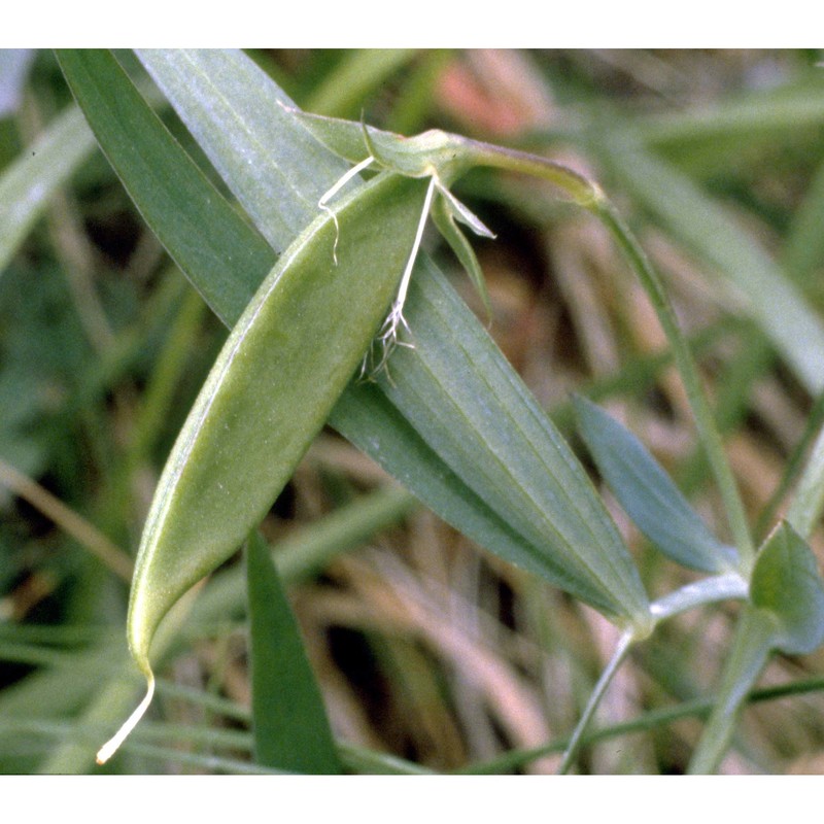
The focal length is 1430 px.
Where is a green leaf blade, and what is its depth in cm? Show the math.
Position in the image: (401, 389)
Opposite edges: (191, 56), (640, 620)
Apparent size = √((640 − 191)² + (620 − 56)²) = 721 px
Actual size ≈ 4.8 cm
Depth = focal length × actual size ÷ apparent size = 1430 × 4.8 ÷ 721 = 9.5 cm
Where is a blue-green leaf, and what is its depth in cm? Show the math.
Position in the image: (649, 493)
Opposite edges: (575, 399), (717, 572)
Apparent size = √((717 − 575)² + (572 − 399)²) = 224 px
Actual size ≈ 1.7 cm
Depth = focal length × actual size ÷ apparent size = 1430 × 1.7 ÷ 224 = 10.9 cm
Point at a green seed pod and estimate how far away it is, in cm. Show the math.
Position in the image: (272, 391)
Opposite edges: (132, 651), (400, 177)
Apparent size = √((400 − 132)² + (651 − 177)²) = 545 px
Actual size ≈ 3.3 cm
Depth = focal length × actual size ÷ apparent size = 1430 × 3.3 ÷ 545 = 8.7 cm
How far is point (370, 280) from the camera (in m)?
0.09
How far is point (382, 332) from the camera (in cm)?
9.2
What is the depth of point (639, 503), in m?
0.11
